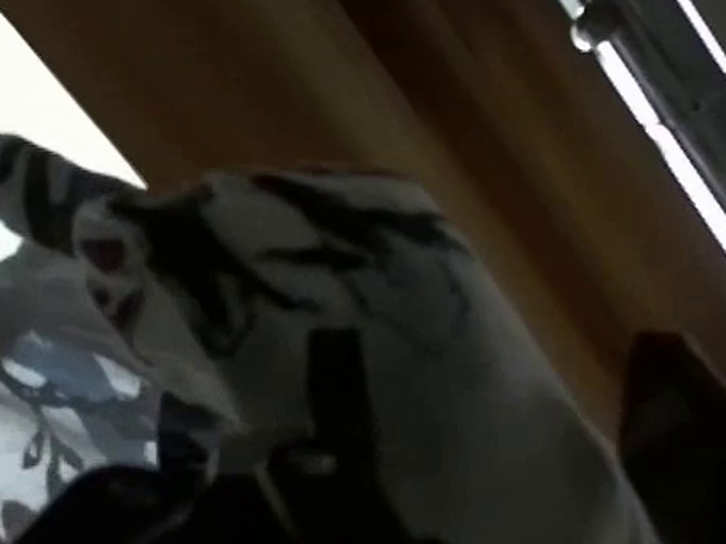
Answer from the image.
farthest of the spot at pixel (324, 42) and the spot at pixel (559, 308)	the spot at pixel (559, 308)
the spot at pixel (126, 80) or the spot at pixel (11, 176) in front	the spot at pixel (11, 176)
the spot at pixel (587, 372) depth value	1.244m
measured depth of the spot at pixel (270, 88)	1.031m
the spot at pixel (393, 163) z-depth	1.060m
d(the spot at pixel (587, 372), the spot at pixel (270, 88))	0.465m
